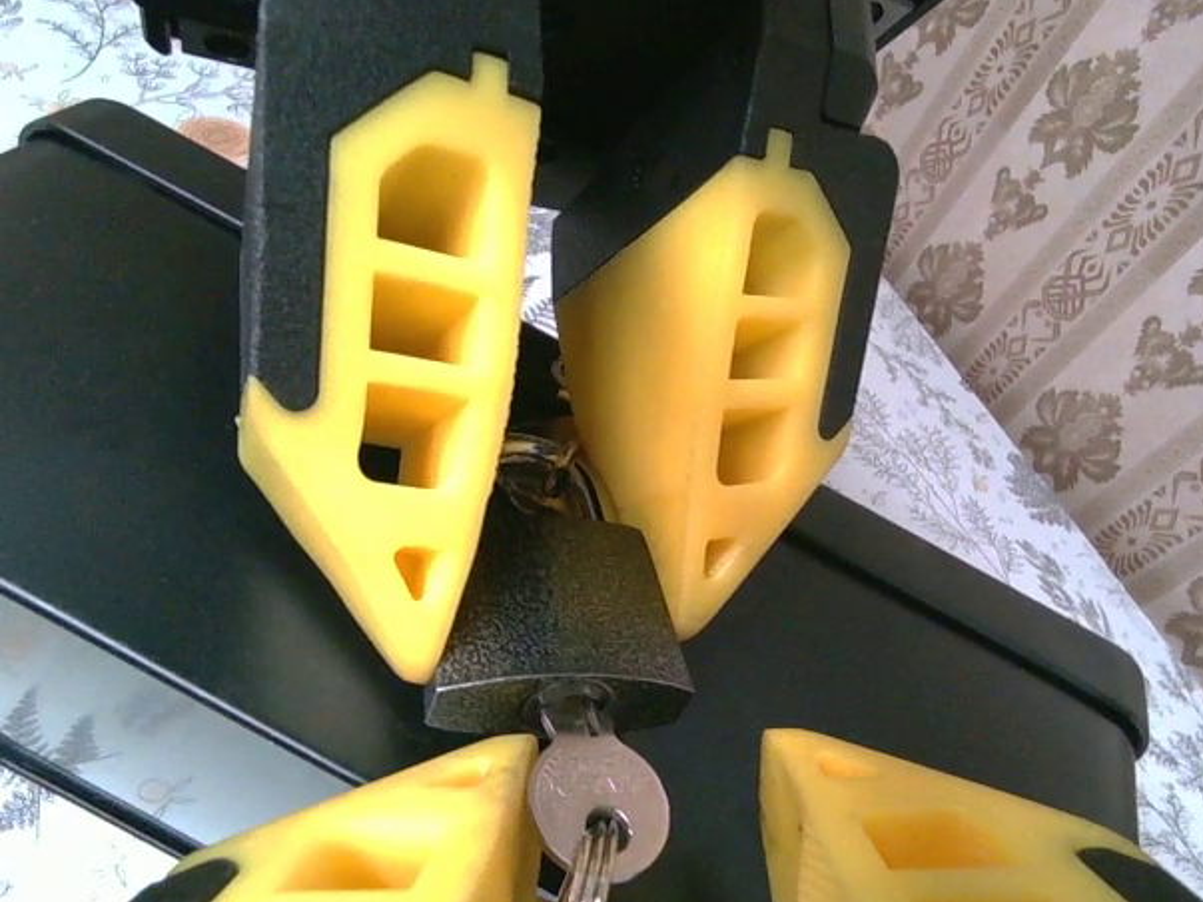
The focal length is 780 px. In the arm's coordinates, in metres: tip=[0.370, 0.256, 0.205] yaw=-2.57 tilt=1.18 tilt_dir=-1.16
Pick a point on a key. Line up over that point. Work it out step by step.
Key: at (591, 781)
Going straight down, the gripper lands at: (654, 769)
Gap right in the picture ≈ -0.010 m
Gap up in the picture ≈ -0.004 m
Picture right, in the arm's axes = (cos(yaw), sin(yaw)) = (cos(-2.57), sin(-2.57)) = (-0.841, -0.541)
Picture up, in the arm's axes = (-sin(yaw), cos(yaw)) = (0.541, -0.841)
Move = gap right × picture right + gap up × picture up = -0.010 × (-0.841, -0.541) + (-0.004) × (0.541, -0.841) = (0.006, 0.009) m
Goal = tip + move = (0.370, 0.256) + (0.006, 0.009) = (0.376, 0.265) m
Length of the move = √(0.006² + 0.009²) = 0.011 m
Lined up to begin with (within 0.02 m)? 0.011 < 0.02, so yes
